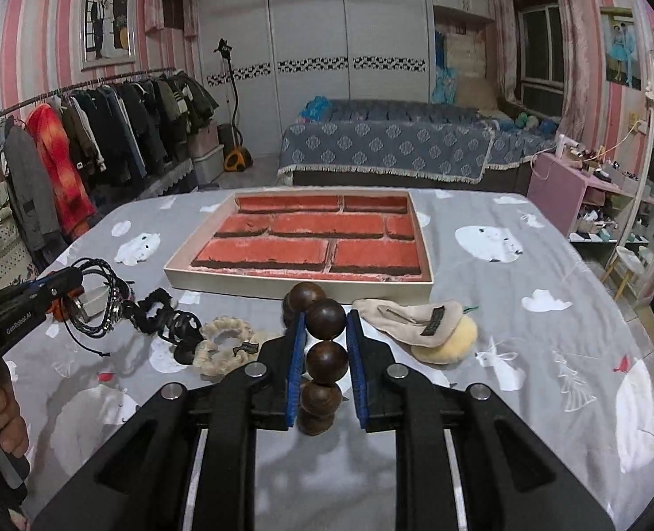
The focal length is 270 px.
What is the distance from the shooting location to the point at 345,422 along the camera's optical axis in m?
0.194

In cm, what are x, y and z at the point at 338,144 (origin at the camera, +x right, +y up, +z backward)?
(7.0, 68.7, -144.5)

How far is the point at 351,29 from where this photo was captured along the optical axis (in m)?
2.364

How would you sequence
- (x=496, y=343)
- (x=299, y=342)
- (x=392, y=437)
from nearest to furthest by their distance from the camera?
(x=299, y=342), (x=392, y=437), (x=496, y=343)

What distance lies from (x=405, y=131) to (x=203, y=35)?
3.205m

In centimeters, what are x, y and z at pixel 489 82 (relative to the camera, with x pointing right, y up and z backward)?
(215.6, 236.5, -250.9)

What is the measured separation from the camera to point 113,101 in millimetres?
1097

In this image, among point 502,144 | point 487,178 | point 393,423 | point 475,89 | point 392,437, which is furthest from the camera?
point 475,89

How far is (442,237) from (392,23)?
11.397 ft

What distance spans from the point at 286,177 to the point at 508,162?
4.707 ft

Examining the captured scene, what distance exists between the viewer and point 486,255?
0.340 metres

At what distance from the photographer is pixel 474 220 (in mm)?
415

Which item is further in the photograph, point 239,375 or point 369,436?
point 369,436

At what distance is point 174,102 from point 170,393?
2453mm

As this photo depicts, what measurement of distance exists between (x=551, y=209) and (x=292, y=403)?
1913 mm

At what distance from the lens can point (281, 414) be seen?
63mm

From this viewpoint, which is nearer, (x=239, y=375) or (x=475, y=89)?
(x=239, y=375)

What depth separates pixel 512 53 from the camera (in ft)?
6.076

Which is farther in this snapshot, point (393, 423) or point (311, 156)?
point (311, 156)

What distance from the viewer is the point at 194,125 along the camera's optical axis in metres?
2.087

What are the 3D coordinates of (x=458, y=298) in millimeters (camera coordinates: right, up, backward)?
(150, -38, -287)

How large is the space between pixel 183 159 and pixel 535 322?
287.9cm

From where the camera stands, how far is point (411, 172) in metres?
1.513
